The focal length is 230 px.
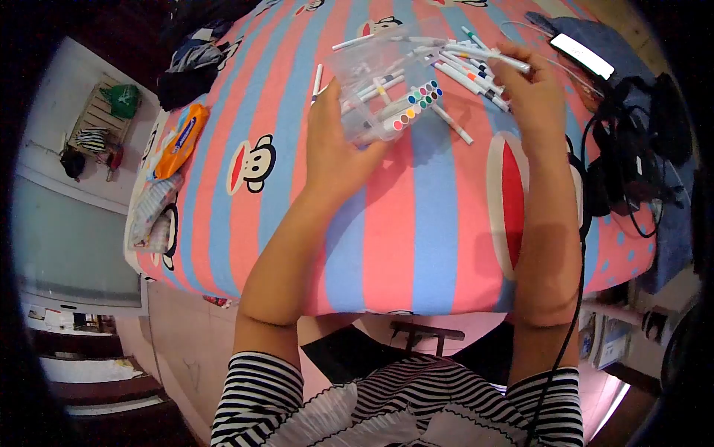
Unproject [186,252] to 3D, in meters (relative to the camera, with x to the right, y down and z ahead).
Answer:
(-0.351, 0.061, 0.368)

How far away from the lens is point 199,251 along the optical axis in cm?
35.6

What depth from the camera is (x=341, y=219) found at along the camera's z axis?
298 millimetres

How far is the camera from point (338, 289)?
0.298m

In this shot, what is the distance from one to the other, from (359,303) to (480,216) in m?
0.194

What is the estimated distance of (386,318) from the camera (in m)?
0.891

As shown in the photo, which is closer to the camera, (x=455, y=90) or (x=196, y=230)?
(x=455, y=90)

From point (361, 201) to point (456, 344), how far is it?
0.738 meters

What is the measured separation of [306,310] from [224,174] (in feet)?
0.921

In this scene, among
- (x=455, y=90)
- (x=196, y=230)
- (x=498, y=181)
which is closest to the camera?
(x=498, y=181)

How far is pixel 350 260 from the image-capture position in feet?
0.944

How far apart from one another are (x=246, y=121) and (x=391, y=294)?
405 millimetres

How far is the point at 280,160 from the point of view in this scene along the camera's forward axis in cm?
34.4

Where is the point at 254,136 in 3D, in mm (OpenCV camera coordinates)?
(-190, -157, 367)

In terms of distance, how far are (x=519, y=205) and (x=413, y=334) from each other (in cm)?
68.8

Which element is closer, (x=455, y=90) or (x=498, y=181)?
(x=498, y=181)

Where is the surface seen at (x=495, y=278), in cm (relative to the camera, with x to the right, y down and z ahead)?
(17.0, 6.9, 24.4)

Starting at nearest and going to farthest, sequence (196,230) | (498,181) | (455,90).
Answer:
(498,181) < (455,90) < (196,230)

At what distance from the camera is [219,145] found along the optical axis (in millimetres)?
386

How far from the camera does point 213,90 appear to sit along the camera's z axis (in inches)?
18.14

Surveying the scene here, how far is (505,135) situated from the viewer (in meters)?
0.249

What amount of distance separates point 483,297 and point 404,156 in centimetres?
21.0
